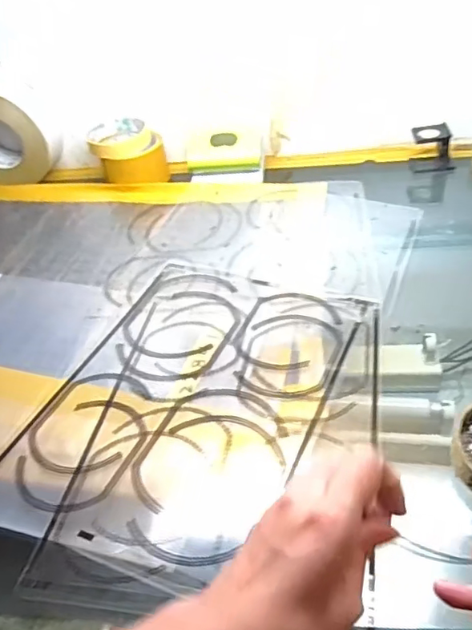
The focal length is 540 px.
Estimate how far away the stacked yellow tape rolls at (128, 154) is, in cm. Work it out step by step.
Endpoints: (89, 150), (165, 150)
True span ≈ 10.5 cm
Span in pixels = 165 - 89 = 76 px
Distance from the camera = focal length * true span / span in pixels = 540 * 10.5 / 76 = 74.6 cm
